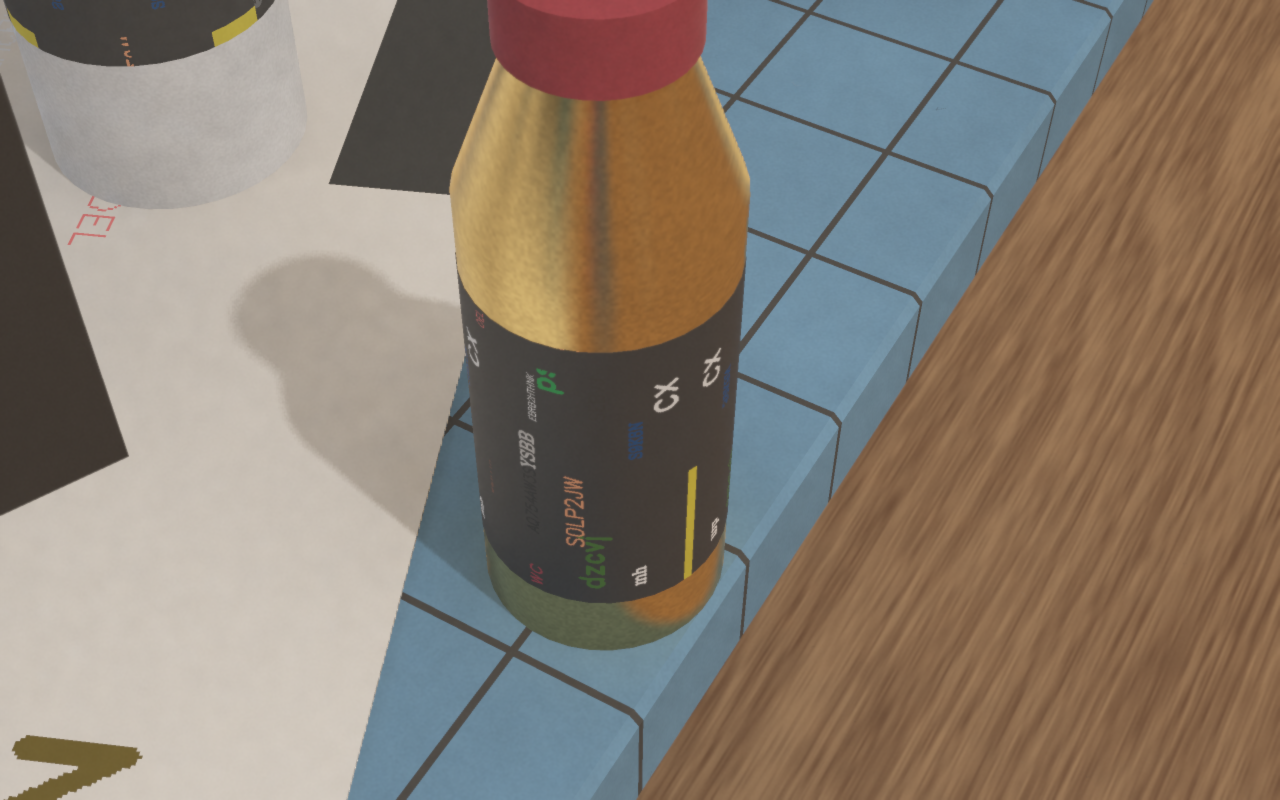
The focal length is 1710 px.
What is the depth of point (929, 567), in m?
1.25
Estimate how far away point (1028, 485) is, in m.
1.30
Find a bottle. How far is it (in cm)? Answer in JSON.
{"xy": [601, 315], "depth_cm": 24.6}
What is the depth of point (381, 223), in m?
0.39
